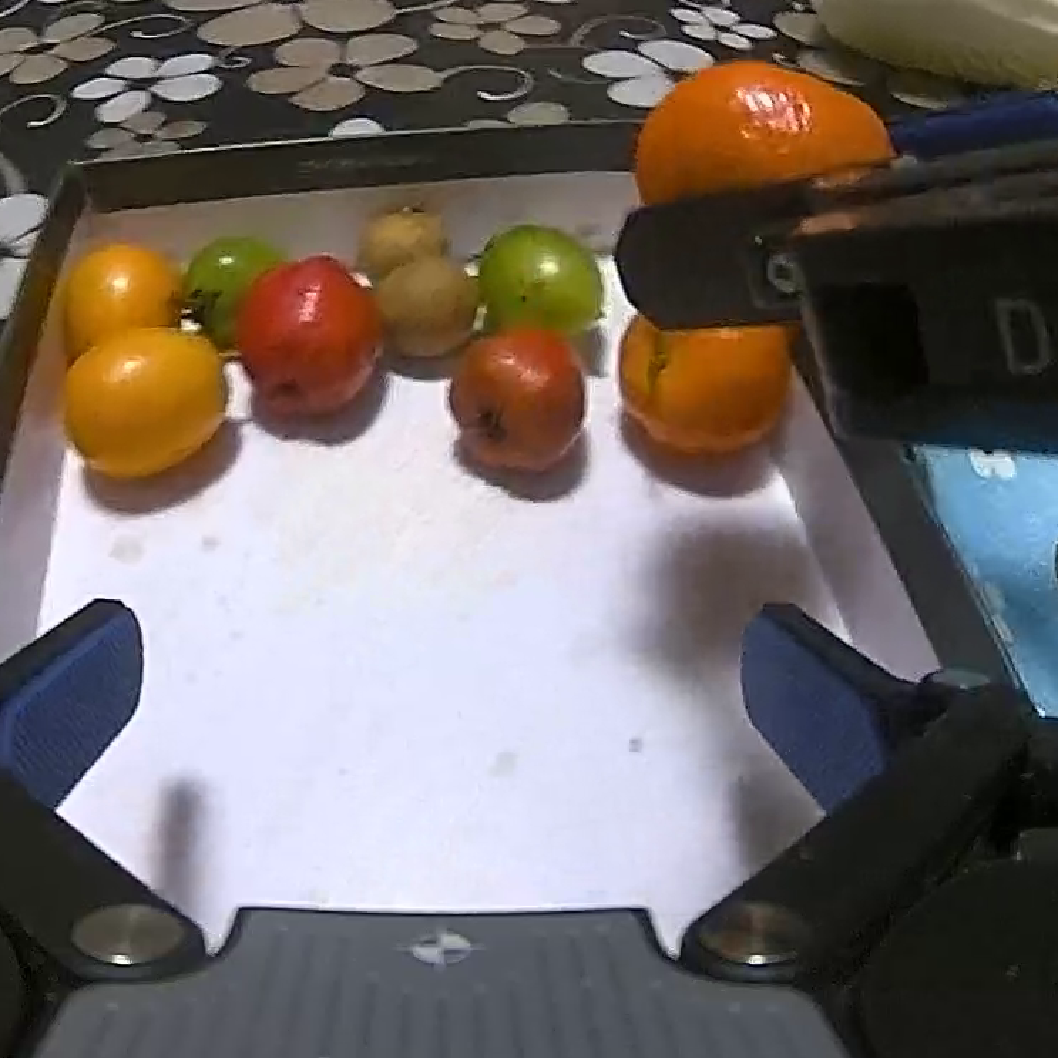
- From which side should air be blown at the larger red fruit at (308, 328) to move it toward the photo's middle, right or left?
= left
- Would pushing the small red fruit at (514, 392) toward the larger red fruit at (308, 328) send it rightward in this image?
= no
